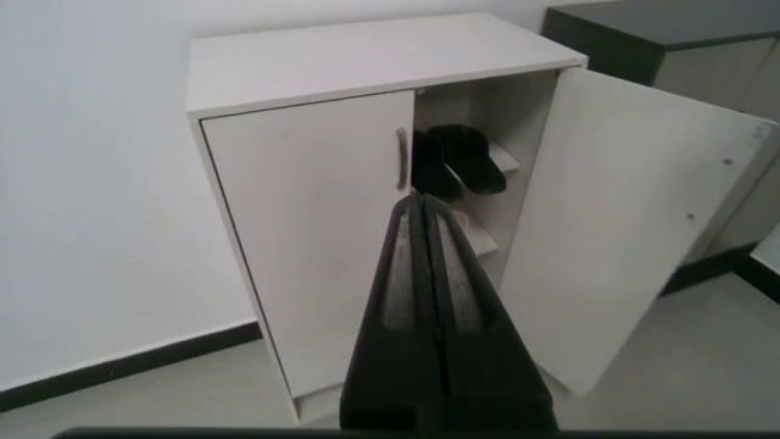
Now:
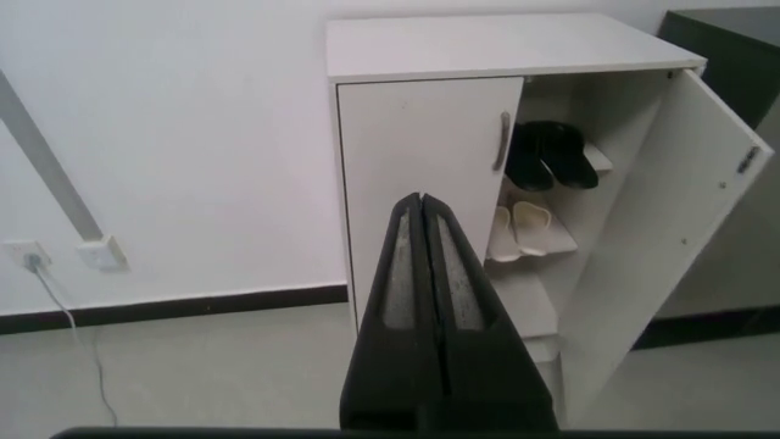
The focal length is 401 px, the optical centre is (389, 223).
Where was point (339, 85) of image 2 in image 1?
[203, 121]
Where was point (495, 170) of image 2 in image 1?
[400, 188]
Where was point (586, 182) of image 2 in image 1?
[493, 186]
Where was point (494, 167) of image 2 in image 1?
[398, 186]
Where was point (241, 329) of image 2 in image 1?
[156, 389]
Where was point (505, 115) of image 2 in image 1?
[400, 131]
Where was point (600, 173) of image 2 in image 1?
[507, 174]
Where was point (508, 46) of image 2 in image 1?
[395, 57]
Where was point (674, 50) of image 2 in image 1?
[558, 49]
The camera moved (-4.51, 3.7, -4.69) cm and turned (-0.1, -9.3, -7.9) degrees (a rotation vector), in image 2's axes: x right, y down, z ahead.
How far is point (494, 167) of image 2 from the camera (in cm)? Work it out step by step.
Same point in image 1: (398, 186)
Lens distortion: small
Without the rotation = (398, 186) rotated by (0.1, 9.3, 7.9) degrees = (469, 191)
Shift in x = 469 − 494 = -25 px
Pixels from centre = 469 − 389 = 80 px
Depth = (focal length × move right − pixels from centre × move ahead) / shift = (401 × (-4.51) − 80 × (-4.69)) / (-25) = (-1808.51 − (-375.2)) / (-25) = -1433.31 / (-25) = 57.3 cm
